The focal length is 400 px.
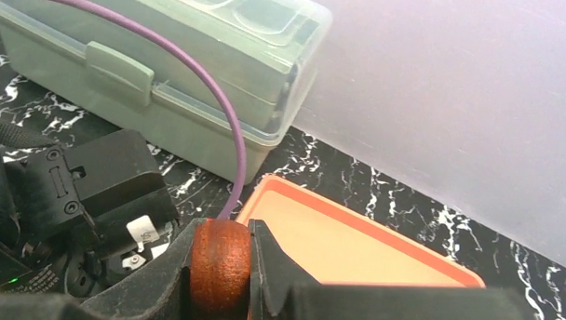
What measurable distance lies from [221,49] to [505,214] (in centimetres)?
53.8

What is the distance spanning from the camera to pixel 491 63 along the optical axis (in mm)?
570

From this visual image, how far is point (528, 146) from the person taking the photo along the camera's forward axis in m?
0.616

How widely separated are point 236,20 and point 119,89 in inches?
6.81

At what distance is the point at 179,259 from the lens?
0.320ft

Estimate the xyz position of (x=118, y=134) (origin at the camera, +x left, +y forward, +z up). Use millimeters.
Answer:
(92, 220, 14)

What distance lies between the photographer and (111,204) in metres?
0.208

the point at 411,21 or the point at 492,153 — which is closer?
the point at 411,21

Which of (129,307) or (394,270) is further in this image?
(394,270)

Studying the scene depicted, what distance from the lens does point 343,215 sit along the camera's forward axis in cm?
56.8

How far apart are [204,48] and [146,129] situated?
0.512 feet

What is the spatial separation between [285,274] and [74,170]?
164 millimetres

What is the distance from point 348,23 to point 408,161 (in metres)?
0.247

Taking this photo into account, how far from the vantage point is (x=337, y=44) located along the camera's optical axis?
0.622 meters

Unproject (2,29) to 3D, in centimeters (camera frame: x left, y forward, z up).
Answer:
(37.7, 51.5, 17.6)

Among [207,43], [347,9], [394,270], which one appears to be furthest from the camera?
[347,9]

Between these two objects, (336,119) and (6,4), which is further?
(336,119)

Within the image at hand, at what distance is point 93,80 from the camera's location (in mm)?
509

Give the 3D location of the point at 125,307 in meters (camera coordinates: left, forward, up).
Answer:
(0.028, 0.068, -0.026)

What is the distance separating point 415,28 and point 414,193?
10.69 inches

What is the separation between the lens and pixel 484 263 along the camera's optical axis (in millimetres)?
641

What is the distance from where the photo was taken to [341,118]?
0.688 metres

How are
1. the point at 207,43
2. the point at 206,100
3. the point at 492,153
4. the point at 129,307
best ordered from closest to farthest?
the point at 129,307, the point at 207,43, the point at 206,100, the point at 492,153
